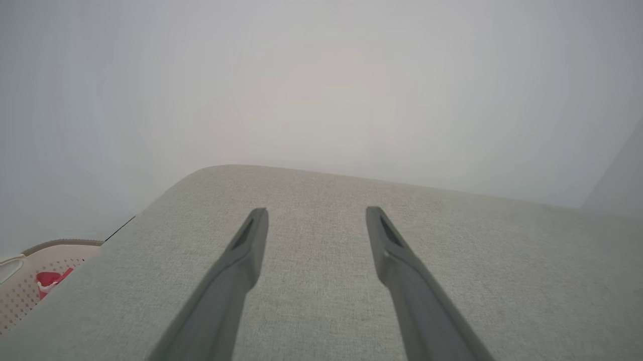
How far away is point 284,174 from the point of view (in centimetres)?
47.5

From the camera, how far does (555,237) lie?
0.347 metres

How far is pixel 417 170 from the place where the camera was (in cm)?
66.0

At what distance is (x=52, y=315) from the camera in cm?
20.4

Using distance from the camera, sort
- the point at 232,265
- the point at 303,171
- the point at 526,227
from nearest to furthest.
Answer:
the point at 232,265
the point at 526,227
the point at 303,171

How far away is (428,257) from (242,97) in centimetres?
53.5

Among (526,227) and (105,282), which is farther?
(526,227)

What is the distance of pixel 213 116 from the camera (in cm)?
63.7

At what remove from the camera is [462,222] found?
1.183ft

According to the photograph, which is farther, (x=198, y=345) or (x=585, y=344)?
(x=585, y=344)

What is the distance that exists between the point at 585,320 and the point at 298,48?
24.17 inches

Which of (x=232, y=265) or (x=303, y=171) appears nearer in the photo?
(x=232, y=265)

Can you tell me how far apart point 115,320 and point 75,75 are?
2.314 feet

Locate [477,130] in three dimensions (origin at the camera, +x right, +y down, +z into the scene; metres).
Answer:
(0.387, -0.105, 0.597)

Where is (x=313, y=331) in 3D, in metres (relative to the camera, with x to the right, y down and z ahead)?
(-0.006, 0.139, 0.214)

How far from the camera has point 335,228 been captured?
328 mm

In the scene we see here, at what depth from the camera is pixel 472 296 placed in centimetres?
25.0

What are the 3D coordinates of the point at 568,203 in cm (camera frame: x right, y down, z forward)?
(70.5, 8.7, 66.8)

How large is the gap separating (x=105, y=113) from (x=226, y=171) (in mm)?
468

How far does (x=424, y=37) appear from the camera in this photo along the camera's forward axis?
19.80 inches

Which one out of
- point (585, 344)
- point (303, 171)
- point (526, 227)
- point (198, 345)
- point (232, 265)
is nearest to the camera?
point (198, 345)

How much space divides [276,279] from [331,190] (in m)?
0.195

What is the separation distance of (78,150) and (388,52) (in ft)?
2.907
